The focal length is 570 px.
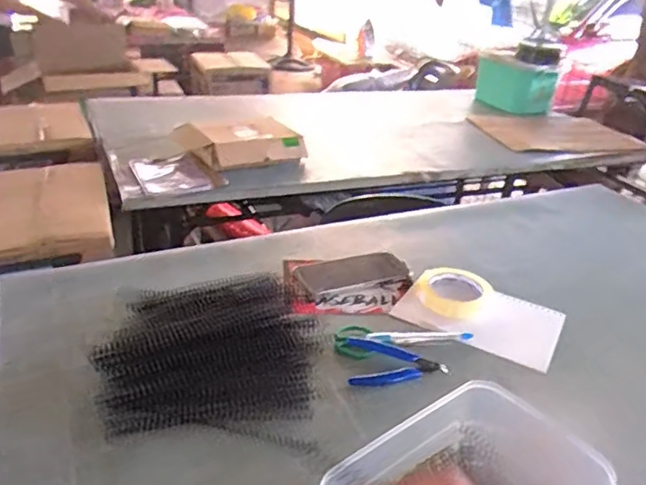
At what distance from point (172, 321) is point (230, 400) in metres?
0.15

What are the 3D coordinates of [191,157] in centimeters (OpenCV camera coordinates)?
(-37.4, -24.2, 161.5)

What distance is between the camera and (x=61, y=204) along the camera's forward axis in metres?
1.45

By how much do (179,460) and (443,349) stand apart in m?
0.35

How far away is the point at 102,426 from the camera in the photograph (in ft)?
1.96

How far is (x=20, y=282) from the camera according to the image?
0.85 m

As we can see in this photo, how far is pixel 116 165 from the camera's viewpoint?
5.481ft

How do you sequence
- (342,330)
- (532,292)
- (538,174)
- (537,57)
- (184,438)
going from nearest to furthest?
(184,438) < (342,330) < (532,292) < (538,174) < (537,57)

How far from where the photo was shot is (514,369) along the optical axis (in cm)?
70.2

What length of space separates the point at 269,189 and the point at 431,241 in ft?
2.18

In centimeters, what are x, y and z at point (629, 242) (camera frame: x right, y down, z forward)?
(58.6, 0.0, 108.3)

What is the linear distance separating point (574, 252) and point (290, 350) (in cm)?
64.6

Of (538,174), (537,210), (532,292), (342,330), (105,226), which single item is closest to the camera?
(342,330)

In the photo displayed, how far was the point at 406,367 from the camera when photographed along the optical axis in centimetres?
69.6

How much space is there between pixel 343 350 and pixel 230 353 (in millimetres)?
141

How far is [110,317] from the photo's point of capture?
762mm

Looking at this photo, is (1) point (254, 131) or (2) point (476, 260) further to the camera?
(1) point (254, 131)

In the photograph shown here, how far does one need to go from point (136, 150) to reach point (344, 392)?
4.189 feet

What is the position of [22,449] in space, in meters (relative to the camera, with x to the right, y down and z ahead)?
(-0.303, 0.209, 0.575)

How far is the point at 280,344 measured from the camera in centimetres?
70.1

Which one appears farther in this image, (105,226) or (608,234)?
(105,226)

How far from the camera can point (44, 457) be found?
1.881ft

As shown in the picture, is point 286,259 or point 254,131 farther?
point 254,131
